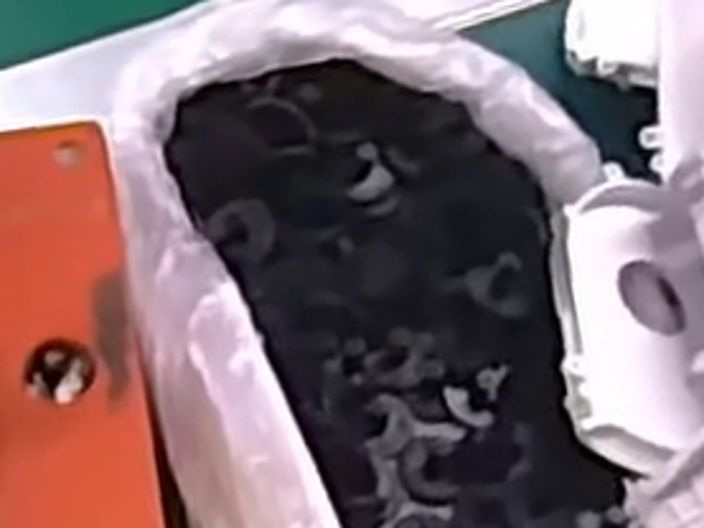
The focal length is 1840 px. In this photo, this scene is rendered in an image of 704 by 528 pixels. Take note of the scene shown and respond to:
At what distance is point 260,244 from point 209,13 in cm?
6.7

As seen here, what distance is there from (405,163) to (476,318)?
5.1 centimetres

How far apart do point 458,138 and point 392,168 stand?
0.022 meters

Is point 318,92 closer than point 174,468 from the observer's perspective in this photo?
No

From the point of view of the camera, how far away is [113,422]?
432 mm

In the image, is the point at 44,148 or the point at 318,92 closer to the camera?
the point at 44,148

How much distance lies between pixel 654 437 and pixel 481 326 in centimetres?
6.2

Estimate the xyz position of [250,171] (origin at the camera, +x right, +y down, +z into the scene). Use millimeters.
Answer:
(-28, -26, 513)

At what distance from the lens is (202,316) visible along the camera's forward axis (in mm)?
463

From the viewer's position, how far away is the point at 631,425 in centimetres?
47.4

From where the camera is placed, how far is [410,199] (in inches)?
20.79

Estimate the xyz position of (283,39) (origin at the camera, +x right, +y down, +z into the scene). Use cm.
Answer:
(-1.9, -6.3, 51.5)

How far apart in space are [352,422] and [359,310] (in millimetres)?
34

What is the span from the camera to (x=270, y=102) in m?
0.513

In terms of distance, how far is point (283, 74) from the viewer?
1.712 ft

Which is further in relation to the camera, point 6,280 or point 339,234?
point 339,234

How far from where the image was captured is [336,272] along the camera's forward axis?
1.679 feet

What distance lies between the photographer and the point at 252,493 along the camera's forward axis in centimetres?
43.6

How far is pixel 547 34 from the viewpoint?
579 millimetres

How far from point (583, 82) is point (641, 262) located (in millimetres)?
72

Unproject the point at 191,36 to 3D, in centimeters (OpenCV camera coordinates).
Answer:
(-4.5, -6.4, 51.3)
